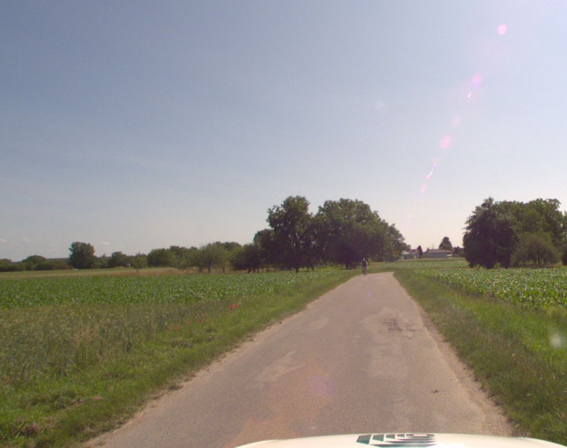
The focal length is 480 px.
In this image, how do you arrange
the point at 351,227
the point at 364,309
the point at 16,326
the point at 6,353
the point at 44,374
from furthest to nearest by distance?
1. the point at 351,227
2. the point at 364,309
3. the point at 16,326
4. the point at 6,353
5. the point at 44,374

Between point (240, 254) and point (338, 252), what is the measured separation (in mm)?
16437

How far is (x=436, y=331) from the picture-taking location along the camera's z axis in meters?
8.91

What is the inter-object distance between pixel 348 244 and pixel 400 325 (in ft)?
218

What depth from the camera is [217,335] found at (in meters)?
9.61

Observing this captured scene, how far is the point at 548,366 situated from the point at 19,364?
7350 millimetres

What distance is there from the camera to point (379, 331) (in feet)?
30.5

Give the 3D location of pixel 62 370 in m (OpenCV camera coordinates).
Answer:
(-3.12, 2.15, 7.81)

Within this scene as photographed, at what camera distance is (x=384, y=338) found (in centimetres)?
853

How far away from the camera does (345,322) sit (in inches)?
429

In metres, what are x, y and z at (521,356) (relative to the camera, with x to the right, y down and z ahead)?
(2.86, 1.58, 5.22)

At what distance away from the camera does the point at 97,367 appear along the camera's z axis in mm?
7652

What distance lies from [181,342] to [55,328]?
95.5 inches

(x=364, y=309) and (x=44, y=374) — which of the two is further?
(x=364, y=309)

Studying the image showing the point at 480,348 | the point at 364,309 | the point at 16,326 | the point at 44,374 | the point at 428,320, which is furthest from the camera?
the point at 364,309

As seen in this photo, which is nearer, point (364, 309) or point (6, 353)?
point (6, 353)

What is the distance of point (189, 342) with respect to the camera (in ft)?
30.5

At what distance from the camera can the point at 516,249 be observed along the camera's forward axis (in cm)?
6399

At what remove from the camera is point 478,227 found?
61602 millimetres

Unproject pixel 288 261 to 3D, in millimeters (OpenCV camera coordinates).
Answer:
(1527, 6116, 81015)

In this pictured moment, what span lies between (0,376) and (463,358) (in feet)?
19.6

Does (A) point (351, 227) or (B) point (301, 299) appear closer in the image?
(B) point (301, 299)

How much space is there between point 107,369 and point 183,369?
3.14 ft
